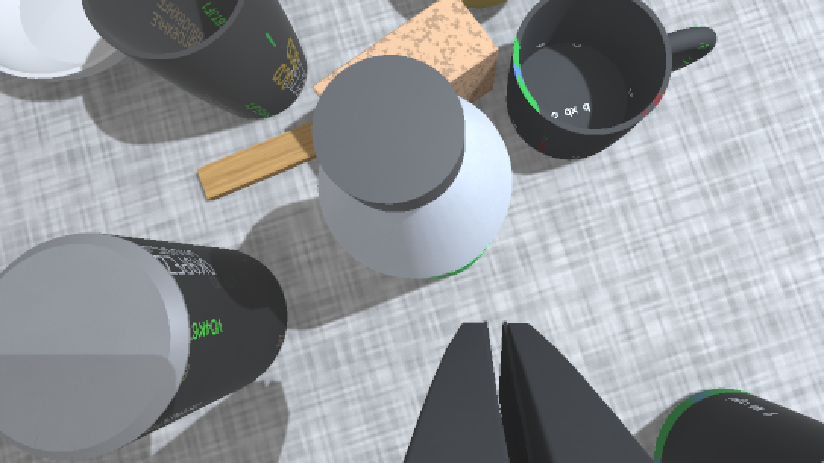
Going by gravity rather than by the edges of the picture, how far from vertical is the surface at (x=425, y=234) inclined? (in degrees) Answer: 23
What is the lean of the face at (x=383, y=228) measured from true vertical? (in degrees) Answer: 23
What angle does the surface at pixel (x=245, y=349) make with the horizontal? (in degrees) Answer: 90
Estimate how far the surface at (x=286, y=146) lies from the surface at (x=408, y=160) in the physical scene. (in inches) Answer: 8
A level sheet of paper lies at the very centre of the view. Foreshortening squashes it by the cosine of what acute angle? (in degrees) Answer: 7
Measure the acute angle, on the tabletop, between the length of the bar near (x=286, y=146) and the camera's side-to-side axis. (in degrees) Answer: 23
